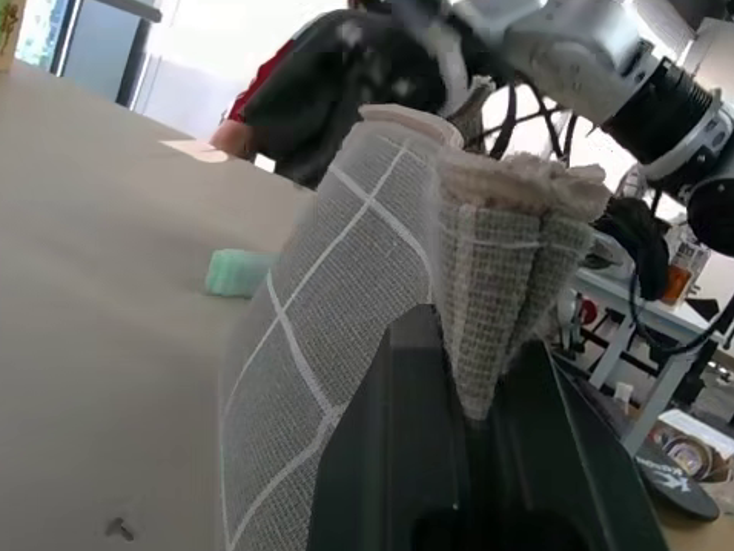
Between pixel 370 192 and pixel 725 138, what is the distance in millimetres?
304

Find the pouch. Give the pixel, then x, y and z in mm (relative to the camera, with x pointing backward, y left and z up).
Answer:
(314, 320), at (-142, 12, -10)

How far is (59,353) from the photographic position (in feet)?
0.72

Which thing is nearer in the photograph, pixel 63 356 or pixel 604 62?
pixel 63 356

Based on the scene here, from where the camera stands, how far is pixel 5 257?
0.27 meters

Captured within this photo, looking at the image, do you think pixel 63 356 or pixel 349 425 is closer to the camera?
pixel 349 425

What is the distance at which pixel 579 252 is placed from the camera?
0.07m

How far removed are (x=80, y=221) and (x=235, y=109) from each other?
2.409 ft

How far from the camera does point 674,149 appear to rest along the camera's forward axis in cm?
36.1

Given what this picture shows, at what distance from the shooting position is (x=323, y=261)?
153 millimetres

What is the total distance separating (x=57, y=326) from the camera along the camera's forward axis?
0.772 ft

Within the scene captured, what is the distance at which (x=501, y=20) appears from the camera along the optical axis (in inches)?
14.84

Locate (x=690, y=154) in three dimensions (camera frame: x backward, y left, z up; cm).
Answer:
(-35.9, -19.7, 7.4)

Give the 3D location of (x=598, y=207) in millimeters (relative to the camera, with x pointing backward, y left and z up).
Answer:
(-65, -25, 7)

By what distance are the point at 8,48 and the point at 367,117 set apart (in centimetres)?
61.2

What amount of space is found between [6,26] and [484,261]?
2.314 feet

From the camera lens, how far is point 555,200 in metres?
0.06

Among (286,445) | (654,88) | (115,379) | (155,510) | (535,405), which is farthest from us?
(654,88)
